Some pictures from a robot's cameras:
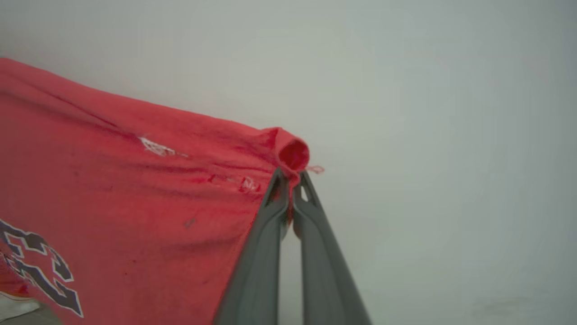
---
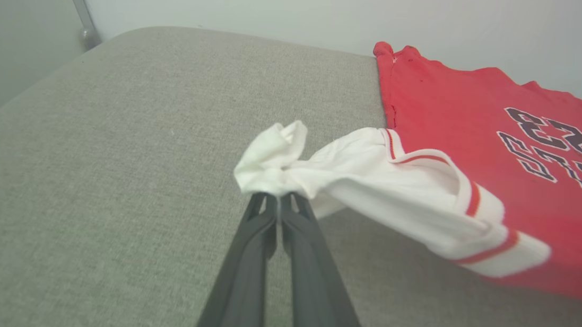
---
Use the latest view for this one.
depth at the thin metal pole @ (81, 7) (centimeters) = 57
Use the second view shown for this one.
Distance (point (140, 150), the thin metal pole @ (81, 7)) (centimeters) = 63
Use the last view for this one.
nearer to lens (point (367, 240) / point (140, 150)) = point (367, 240)
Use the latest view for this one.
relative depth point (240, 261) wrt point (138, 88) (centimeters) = -20
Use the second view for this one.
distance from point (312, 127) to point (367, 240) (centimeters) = 11
